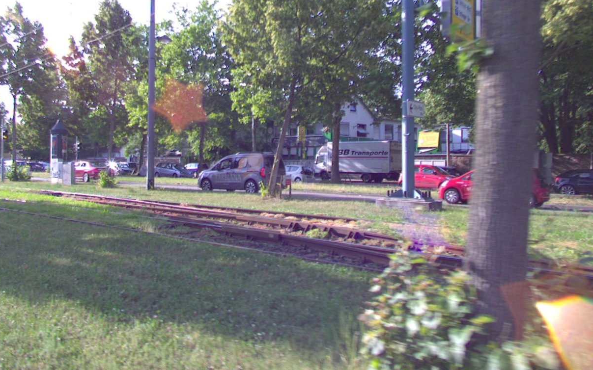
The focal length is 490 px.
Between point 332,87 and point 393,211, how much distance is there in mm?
4983

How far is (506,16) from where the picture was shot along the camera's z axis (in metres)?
2.25

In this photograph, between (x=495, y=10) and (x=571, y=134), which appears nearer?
(x=495, y=10)

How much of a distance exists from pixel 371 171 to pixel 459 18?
39351mm

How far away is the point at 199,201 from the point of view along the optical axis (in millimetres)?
16453

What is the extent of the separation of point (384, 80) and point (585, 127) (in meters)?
25.2

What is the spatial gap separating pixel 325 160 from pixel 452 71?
20.0 metres

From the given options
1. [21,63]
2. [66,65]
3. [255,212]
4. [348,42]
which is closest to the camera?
[255,212]

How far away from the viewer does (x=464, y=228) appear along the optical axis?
32.7ft

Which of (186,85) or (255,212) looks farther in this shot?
(186,85)

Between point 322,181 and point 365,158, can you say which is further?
point 365,158

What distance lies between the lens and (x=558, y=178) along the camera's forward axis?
57.0 feet

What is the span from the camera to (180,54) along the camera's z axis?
37.8 metres

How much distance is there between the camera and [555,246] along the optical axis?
826cm

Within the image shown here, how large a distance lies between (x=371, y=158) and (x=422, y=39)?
15264mm

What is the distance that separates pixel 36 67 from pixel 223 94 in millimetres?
17267

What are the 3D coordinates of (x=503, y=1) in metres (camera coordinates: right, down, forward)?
(0.92, -0.80, 2.26)

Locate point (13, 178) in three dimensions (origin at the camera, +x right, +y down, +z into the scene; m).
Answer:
(-17.27, -0.33, 28.18)

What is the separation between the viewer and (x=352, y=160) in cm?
4242

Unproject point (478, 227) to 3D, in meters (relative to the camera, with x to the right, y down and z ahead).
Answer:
(3.64, 0.81, 10.55)

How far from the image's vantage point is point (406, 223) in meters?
10.9

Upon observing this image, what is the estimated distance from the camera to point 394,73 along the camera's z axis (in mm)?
26666

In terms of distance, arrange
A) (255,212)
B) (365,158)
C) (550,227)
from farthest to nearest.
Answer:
(365,158)
(255,212)
(550,227)
